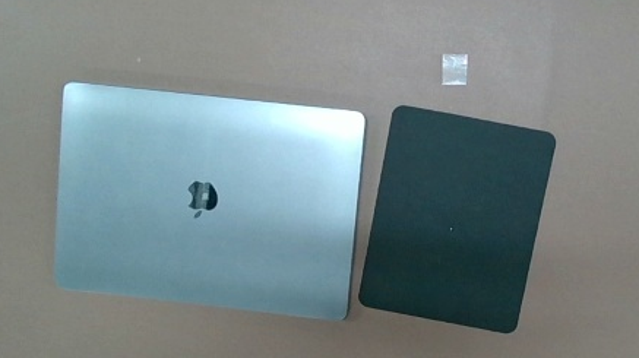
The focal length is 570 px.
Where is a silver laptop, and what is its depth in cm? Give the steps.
Position in the image: (198, 199)
Endpoints: (58, 186), (355, 216)
Size in the image = √((355 - 58)² + (216 - 186)²) = 299 px
Actual size ≈ 30.1 cm
Distance = focal length · actual size / size in the image = 570 · 30.1 / 299 = 57.4 cm
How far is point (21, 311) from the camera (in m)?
0.591
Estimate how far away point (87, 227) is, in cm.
56.9
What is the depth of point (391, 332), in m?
0.578
